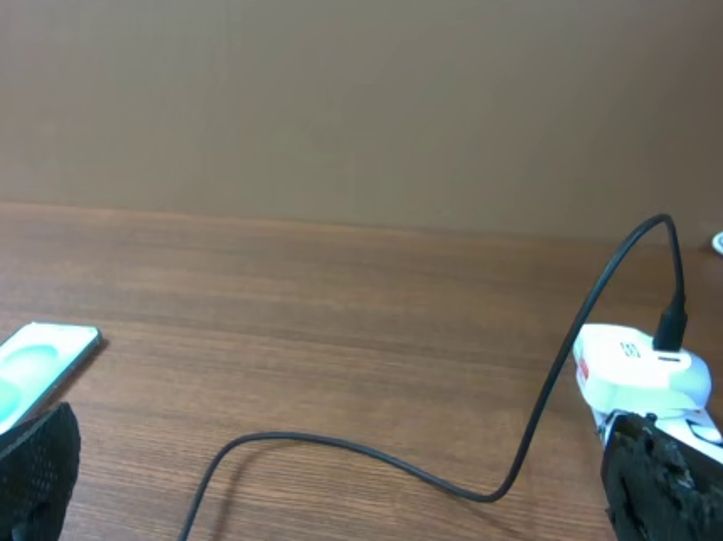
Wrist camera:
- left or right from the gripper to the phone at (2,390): left
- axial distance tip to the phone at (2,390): 217 millimeters
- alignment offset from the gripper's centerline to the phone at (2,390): left: 232 millimeters; down: 174 millimeters
